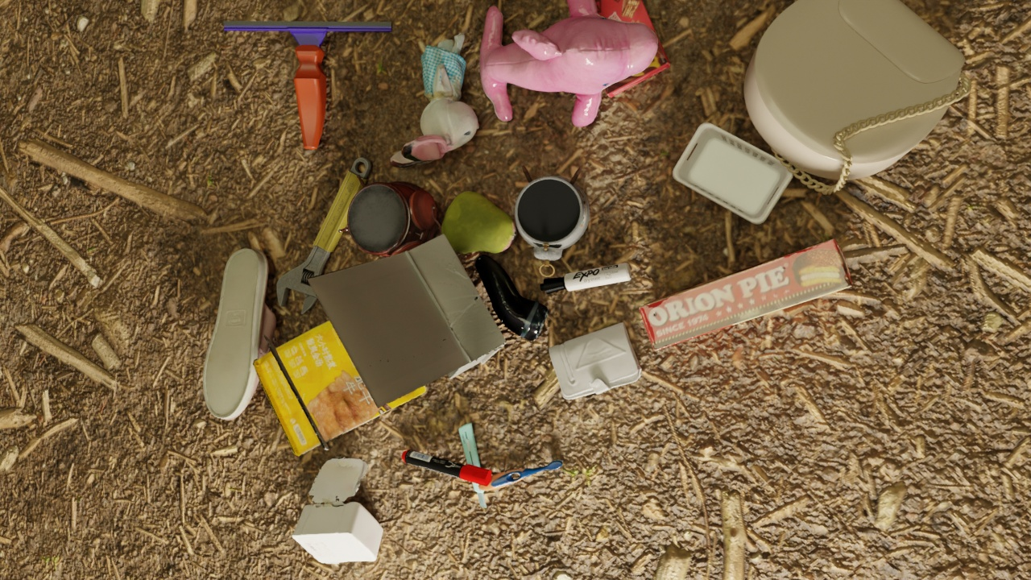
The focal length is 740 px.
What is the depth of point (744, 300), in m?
0.873
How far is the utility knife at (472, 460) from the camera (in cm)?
108.9
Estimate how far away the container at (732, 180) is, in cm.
92.8
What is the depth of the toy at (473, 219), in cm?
103.8
